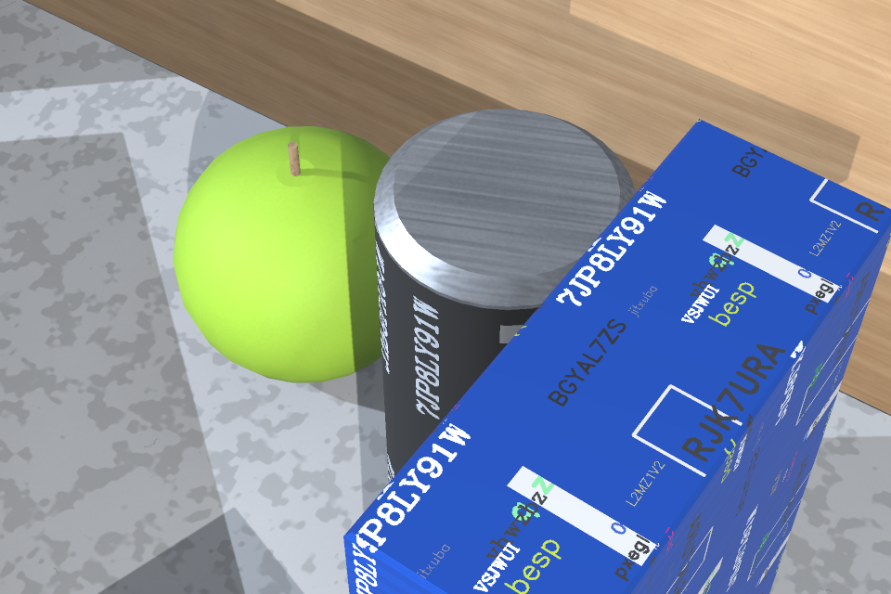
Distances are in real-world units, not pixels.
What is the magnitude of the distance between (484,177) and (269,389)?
15.2 centimetres

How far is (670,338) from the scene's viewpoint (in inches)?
9.01

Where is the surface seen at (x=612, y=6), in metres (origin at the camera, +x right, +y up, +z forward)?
(0.095, 0.166, 0.896)

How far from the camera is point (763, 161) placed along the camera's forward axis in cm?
25.1

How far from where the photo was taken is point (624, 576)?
205 mm

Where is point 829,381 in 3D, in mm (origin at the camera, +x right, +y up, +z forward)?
(65, -14, 268)

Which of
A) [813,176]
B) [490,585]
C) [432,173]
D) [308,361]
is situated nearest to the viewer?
[490,585]

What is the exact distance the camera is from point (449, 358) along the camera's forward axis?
0.315 meters

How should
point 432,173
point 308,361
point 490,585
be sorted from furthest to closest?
point 308,361
point 432,173
point 490,585

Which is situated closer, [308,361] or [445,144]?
[445,144]

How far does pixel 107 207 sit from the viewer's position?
488 millimetres

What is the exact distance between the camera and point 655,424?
0.220 meters

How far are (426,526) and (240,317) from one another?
204 mm

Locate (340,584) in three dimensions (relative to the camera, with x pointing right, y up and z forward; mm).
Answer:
(-27, -74, 407)

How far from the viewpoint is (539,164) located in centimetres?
31.5

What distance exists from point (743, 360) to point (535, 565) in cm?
4.6

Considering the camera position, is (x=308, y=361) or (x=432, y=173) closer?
(x=432, y=173)

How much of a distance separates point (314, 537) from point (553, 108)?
60.7 centimetres

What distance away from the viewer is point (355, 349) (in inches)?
16.28

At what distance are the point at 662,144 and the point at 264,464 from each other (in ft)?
1.869

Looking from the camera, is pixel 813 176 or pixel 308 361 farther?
pixel 308 361

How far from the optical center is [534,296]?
0.978 ft

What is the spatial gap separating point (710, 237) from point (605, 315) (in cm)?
2.3
